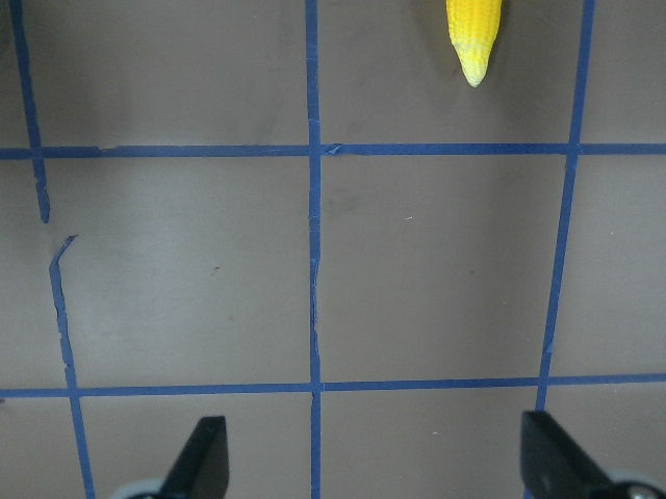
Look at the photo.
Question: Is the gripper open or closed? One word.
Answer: Open

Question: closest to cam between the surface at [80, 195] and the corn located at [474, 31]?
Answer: corn located at [474, 31]

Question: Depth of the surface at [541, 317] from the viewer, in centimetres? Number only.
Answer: 48.3

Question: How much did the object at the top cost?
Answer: Can't tell from the photo.

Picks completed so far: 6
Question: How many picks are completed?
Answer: 6 picks have been completed so far.

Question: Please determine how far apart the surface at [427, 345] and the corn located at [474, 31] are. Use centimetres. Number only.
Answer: 28.9

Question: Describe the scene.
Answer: A plain grey-brown surface is divided into a grid by blue lines that look like tape. A yellow object with a pale, tapered tip enters from the top edge. Two dark gripper fingers are visible at the bottom, one on each side.

